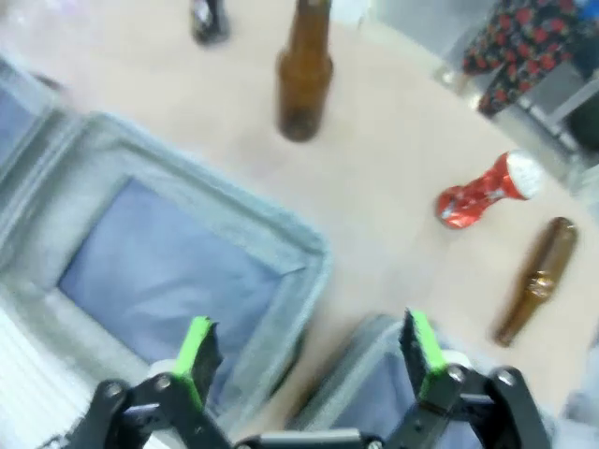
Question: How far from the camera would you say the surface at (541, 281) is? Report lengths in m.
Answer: 0.332

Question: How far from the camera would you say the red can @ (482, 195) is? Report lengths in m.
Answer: 0.310

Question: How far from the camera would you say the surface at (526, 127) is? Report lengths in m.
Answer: 1.476

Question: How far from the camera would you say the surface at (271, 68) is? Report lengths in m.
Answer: 0.404

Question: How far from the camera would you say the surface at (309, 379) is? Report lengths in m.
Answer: 0.335

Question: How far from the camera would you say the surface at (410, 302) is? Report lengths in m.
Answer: 0.359

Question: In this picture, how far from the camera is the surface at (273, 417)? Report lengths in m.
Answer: 0.323

